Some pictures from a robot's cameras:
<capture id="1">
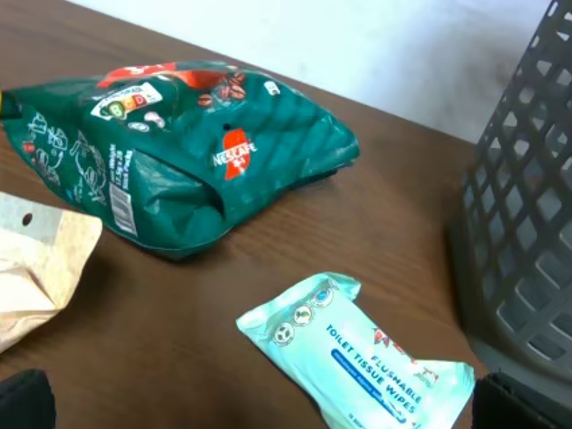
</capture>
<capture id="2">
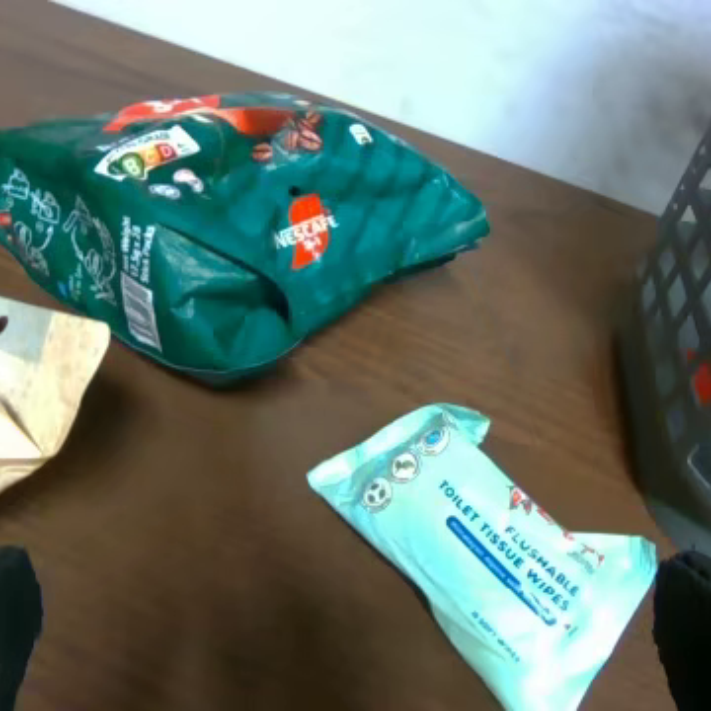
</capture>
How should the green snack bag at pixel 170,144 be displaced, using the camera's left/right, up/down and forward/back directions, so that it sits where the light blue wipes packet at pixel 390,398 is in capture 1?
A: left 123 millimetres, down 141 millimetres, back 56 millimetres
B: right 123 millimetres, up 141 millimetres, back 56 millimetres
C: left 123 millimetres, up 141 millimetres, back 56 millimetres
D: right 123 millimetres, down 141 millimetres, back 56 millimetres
D
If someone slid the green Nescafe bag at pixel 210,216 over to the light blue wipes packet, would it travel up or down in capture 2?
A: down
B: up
A
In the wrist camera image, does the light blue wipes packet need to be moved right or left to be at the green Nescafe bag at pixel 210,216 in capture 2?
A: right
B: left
B
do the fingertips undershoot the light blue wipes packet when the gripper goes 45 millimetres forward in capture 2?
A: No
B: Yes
B
